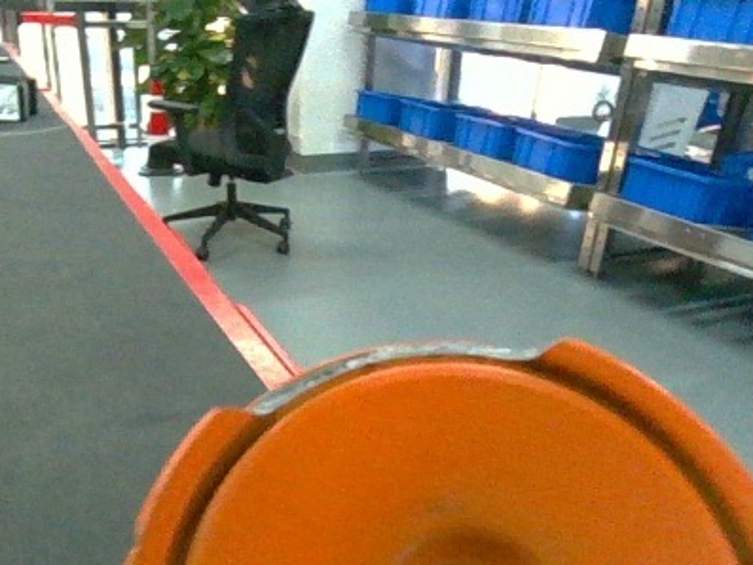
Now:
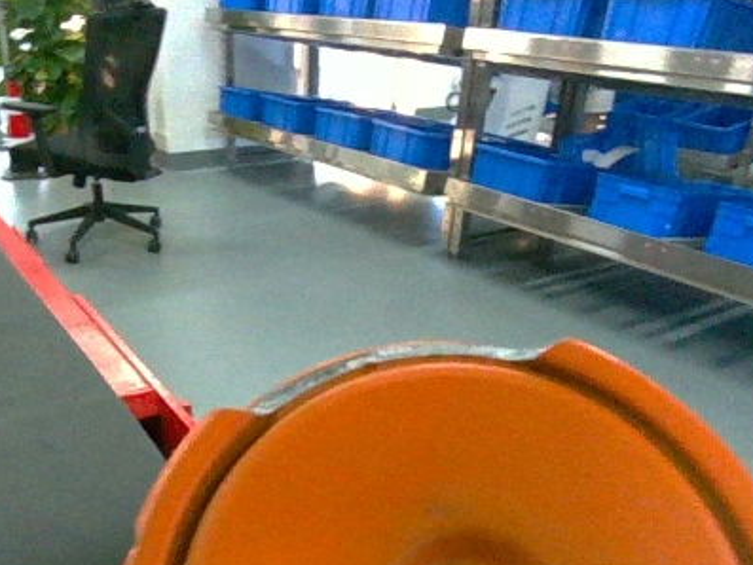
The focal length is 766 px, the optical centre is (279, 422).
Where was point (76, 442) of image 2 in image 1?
hidden
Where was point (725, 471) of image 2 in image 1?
on the gripper
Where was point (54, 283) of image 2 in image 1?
[216, 290]
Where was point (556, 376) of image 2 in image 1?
on the gripper
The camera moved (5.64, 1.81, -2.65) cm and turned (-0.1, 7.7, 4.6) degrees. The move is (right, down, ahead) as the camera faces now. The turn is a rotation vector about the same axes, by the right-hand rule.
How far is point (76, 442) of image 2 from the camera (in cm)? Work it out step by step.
Match in image 1: hidden, so can't triangulate
Estimated depth ≈ 54.6 cm
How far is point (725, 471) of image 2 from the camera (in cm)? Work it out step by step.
Match in image 1: it moves with the camera, so can't triangulate
Estimated depth ≈ 6.8 cm
